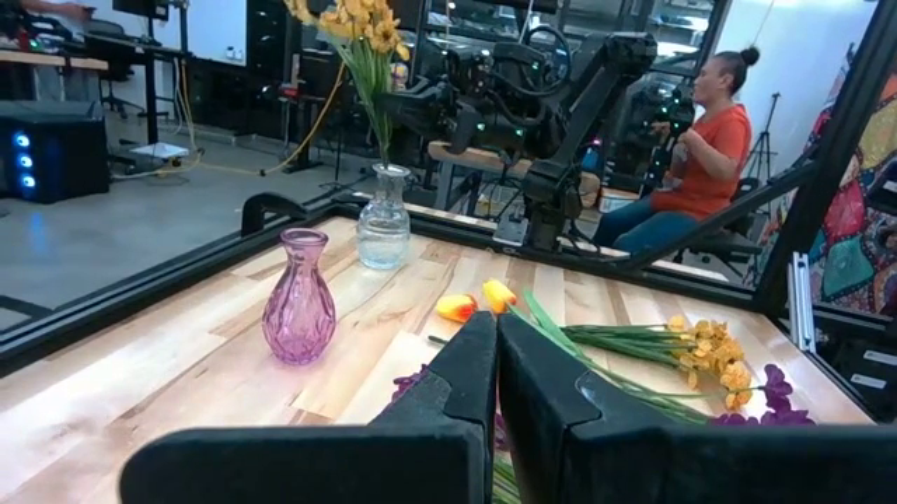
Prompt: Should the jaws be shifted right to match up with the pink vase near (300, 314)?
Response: No

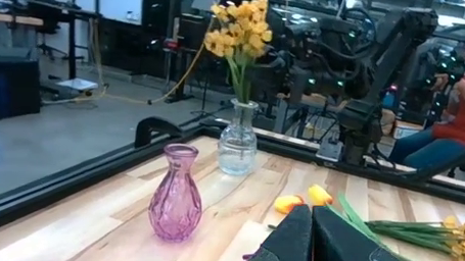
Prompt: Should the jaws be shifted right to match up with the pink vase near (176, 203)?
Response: No

